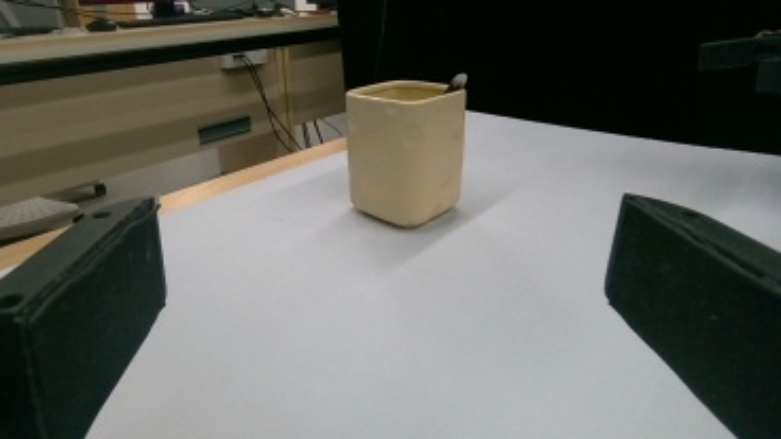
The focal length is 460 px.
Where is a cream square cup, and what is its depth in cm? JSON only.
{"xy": [404, 113], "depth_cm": 34.7}
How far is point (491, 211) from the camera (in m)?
0.415
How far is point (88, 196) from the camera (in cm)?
202.9
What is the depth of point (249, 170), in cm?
59.5
